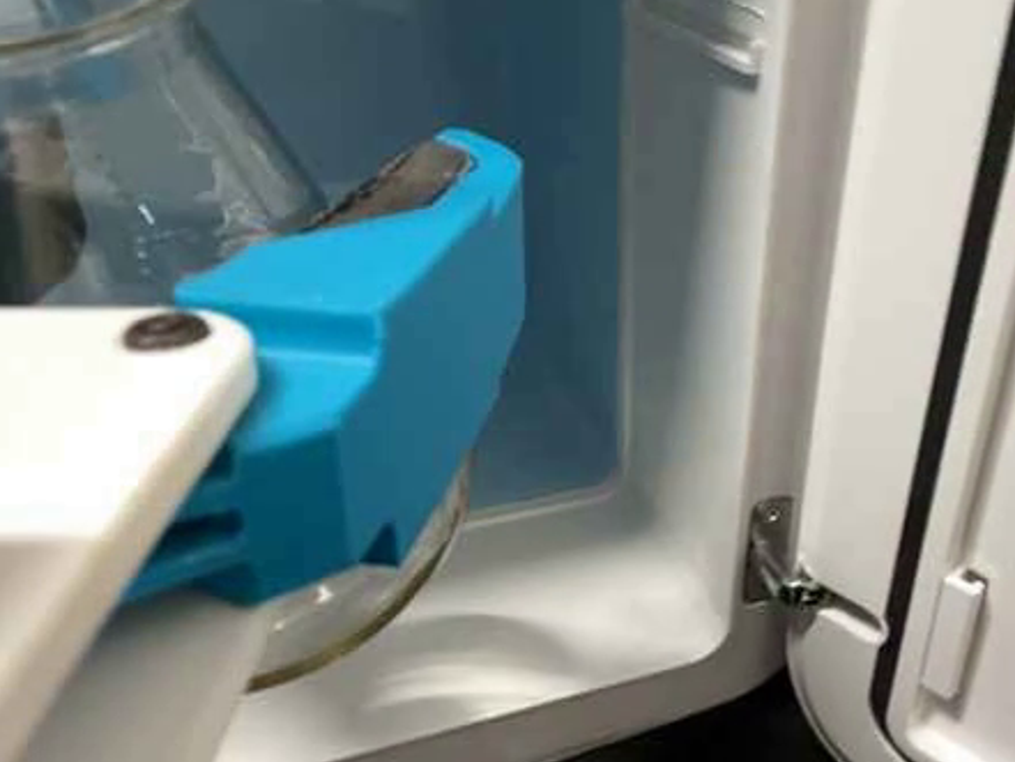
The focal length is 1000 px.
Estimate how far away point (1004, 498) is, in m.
0.212
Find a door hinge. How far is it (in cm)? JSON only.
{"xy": [772, 581], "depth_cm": 25.9}
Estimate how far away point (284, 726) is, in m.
0.260
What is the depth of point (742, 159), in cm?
21.9
